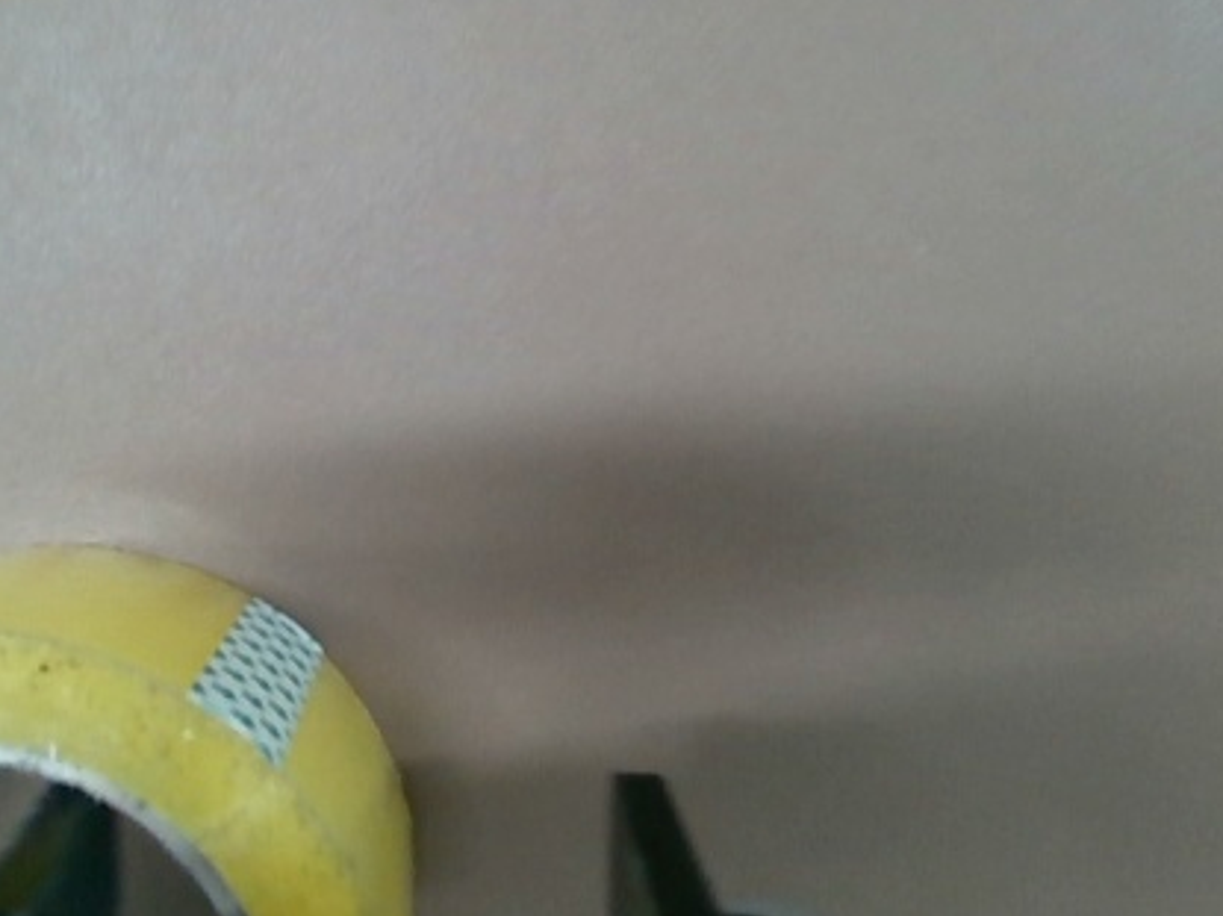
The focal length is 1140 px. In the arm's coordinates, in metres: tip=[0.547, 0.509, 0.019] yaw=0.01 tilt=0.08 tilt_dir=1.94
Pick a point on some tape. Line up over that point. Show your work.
Tape: pixel (122, 675)
Spot straight below the gripper: (371, 822)
Error right in the picture ≈ -0.027 m
Error up in the picture ≈ 0.029 m
Picture right, in the arm's axes = (cos(yaw), sin(yaw)) = (cos(0.01), sin(0.01)) = (1.000, 0.010)
Picture up, in the arm's axes = (-sin(yaw), cos(yaw)) = (-0.010, 1.000)
Move = error right × picture right + error up × picture up = -0.027 × (1.000, 0.010) + 0.029 × (-0.010, 1.000) = (-0.027, 0.029) m
New position = tip + move = (0.547, 0.509) + (-0.027, 0.029) = (0.520, 0.538) m
Distance to move = √((-0.027)² + 0.029²) = 0.040 m
Lined up to begin with (within 0.02 m)? 0.040 ≥ 0.02, so no
